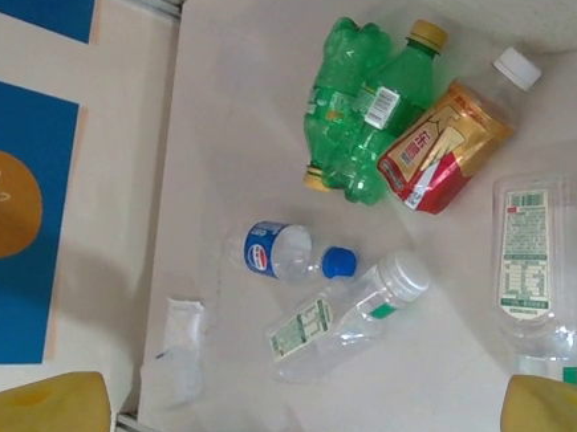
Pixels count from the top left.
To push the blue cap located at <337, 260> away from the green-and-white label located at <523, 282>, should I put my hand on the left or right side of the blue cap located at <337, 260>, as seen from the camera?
right

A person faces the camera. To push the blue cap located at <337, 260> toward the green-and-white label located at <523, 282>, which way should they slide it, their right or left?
left

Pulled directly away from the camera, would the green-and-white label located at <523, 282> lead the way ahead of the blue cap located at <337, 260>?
no

